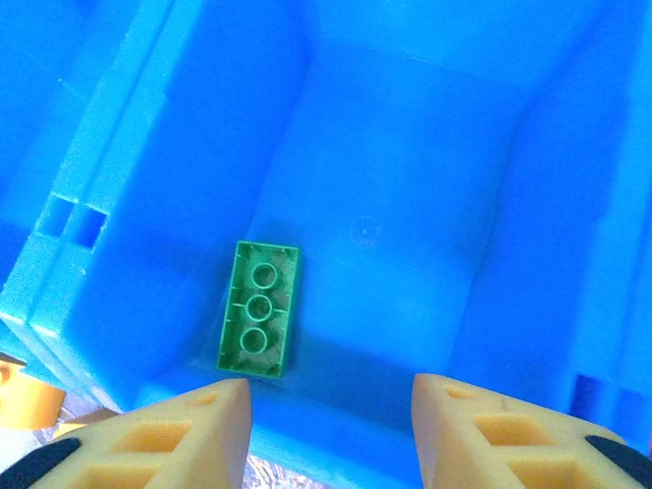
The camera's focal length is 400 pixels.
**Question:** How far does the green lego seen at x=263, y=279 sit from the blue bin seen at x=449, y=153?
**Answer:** 12.5 centimeters

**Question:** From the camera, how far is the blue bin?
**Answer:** 22.4 centimeters

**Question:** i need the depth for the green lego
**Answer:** 20.1 centimeters

